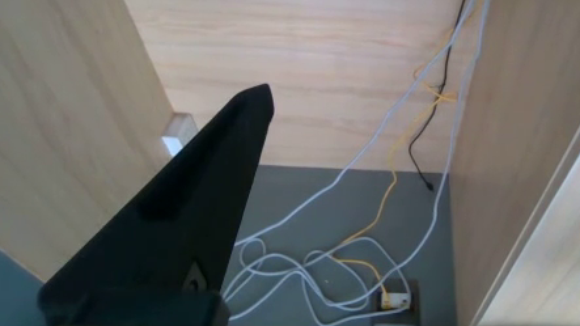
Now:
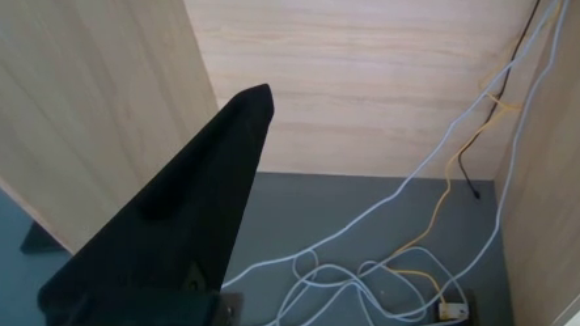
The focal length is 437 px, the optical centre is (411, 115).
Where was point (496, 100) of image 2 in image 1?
[434, 90]
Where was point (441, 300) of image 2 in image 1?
[382, 289]
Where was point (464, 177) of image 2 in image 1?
[415, 169]
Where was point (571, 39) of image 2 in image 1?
[496, 28]
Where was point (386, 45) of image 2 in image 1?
[324, 35]
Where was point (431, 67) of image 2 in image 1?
[370, 57]
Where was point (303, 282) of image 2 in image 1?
[247, 270]
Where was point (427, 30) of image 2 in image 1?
[362, 20]
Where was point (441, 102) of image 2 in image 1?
[385, 93]
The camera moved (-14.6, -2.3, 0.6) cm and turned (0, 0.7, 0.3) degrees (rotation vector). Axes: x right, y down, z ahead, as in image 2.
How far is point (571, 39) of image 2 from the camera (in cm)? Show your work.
Same point in image 1: (496, 28)
Lens distortion: small
Corrected for the turn = (496, 28) rotated by (0, -0.7, -0.3) degrees = (490, 28)
Shift in x = 490 - 571 = -81 px
Pixels from centre = 490 - 411 = 79 px
Depth = (focal length × move right - pixels from centre × move ahead) / shift = (437 × (-14.6) - 79 × 0.6) / (-81) = (-6380.2 - 47.4) / (-81) = -6427.6 / (-81) = 79.4 cm
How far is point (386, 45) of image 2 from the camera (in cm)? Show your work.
Same point in image 1: (324, 35)
Lens distortion: small
Corrected for the turn = (324, 35) rotated by (0, -0.7, -0.3) degrees = (318, 35)
Shift in x = 318 - 386 = -68 px
Pixels from centre = 318 - 411 = -93 px
Depth = (focal length × move right - pixels from centre × move ahead) / shift = (437 × (-14.6) - (-93) × 0.6) / (-68) = (-6380.2 - (-55.8)) / (-68) = -6324.4 / (-68) = 93.0 cm
